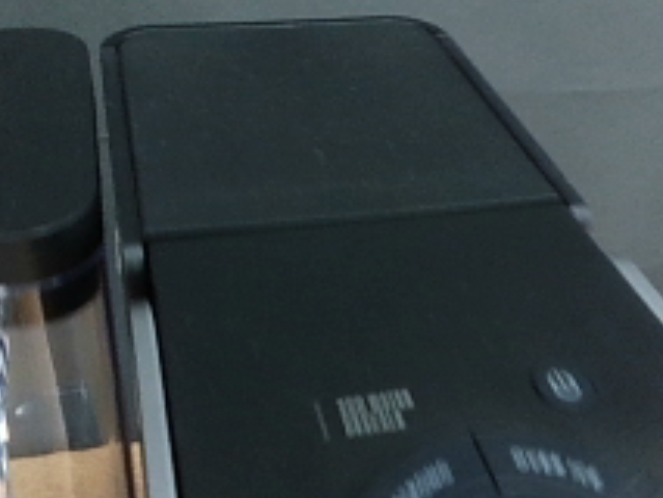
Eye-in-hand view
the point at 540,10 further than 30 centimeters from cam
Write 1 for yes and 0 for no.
1

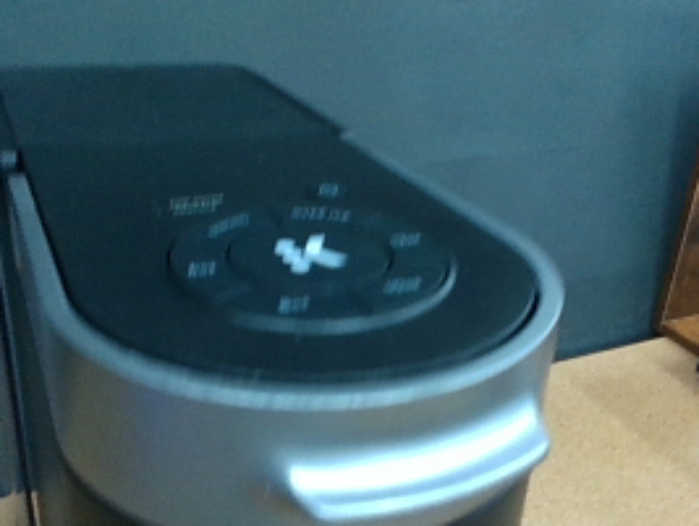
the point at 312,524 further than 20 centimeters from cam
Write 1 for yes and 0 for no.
0

